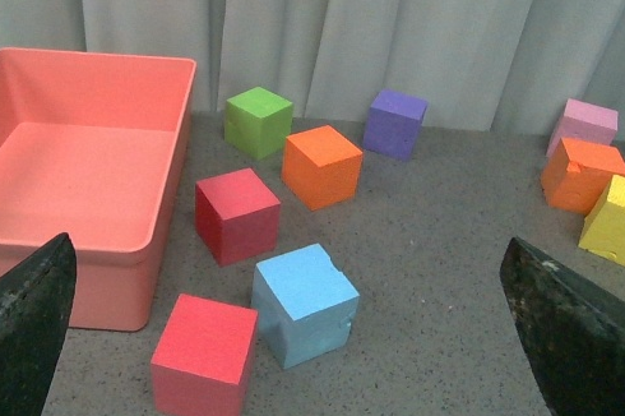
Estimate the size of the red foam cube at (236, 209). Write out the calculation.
True span ≈ 8.0 cm
Edges: (227, 174), (249, 256)
Span in the image = √((249 - 227)² + (256 - 174)²) = 85 px
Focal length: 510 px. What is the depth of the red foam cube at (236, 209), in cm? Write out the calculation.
Distance = focal length × true span / span in the image = 510 × 8.0 / 85 = 48.0 cm
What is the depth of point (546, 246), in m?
0.520
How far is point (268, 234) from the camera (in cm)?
47.7
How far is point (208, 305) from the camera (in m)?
0.360
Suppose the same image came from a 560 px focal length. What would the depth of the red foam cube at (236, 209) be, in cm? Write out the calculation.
Distance = focal length × true span / span in the image = 560 × 8.0 / 85 = 52.7 cm
